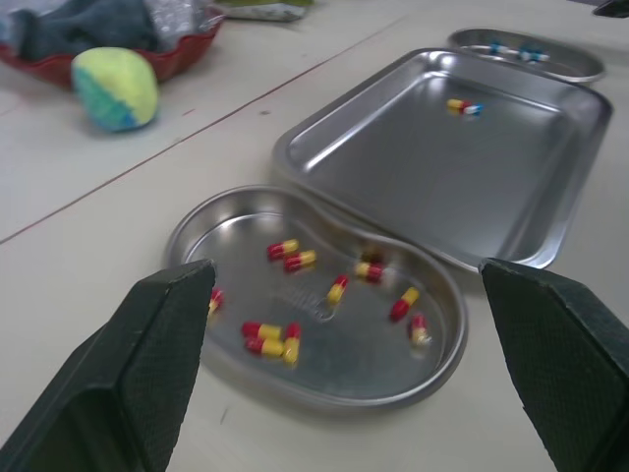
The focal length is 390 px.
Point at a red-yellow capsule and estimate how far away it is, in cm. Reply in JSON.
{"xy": [276, 251], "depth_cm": 24.8}
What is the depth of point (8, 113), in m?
0.36
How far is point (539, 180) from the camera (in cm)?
31.6
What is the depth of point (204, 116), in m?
0.37
